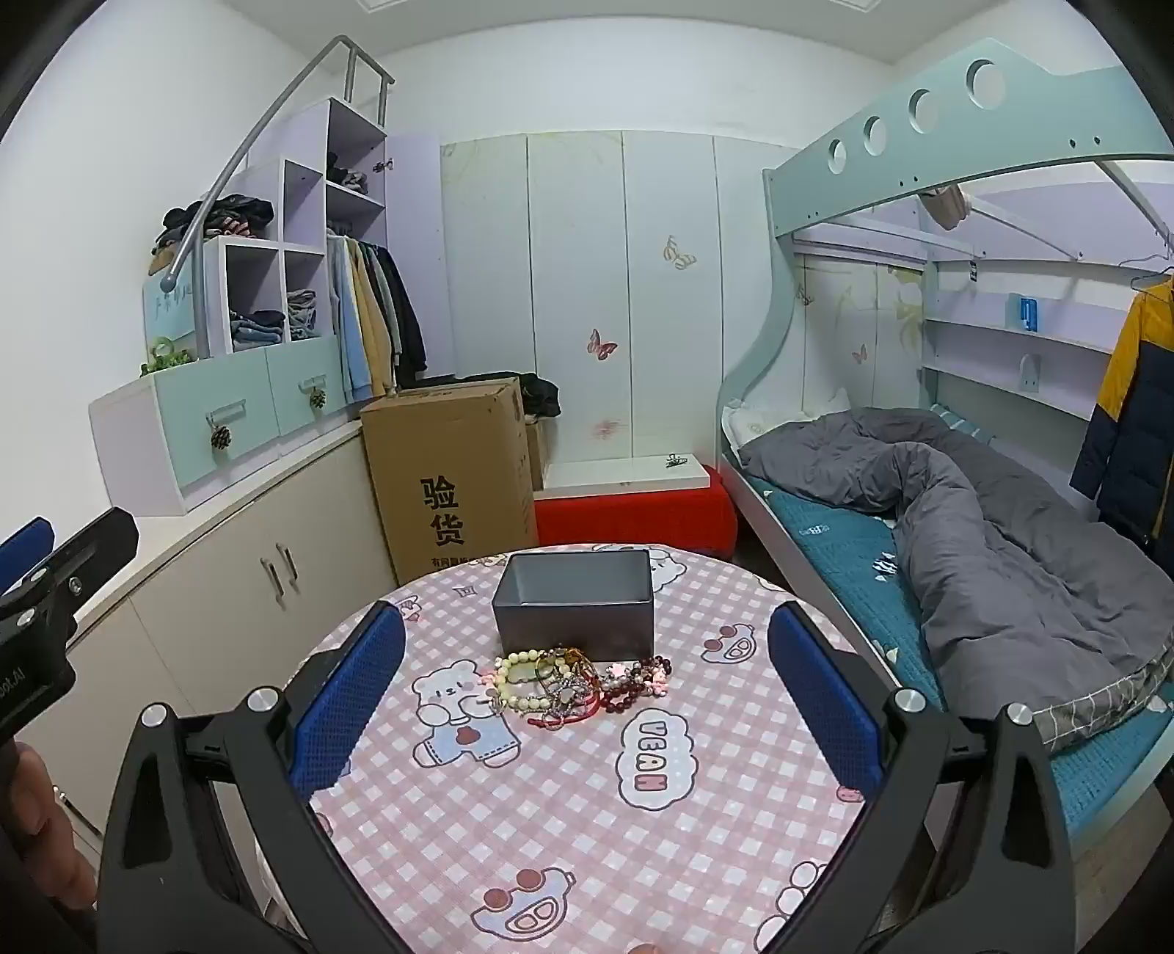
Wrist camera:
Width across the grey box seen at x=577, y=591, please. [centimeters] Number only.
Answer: 14.1
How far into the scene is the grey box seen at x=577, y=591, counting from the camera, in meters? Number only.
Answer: 0.484
